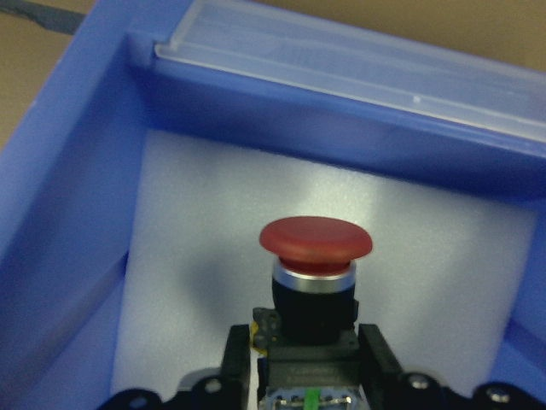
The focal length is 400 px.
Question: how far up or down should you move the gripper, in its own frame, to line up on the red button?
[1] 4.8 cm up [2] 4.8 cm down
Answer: 1

